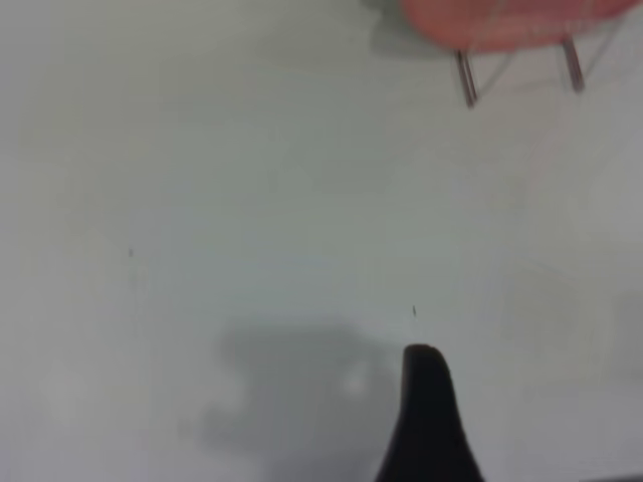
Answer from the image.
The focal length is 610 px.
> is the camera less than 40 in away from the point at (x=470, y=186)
Yes
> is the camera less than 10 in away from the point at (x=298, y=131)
No
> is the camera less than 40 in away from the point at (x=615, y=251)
Yes
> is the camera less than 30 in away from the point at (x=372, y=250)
Yes
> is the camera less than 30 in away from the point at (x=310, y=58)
Yes
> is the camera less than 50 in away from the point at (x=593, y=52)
Yes
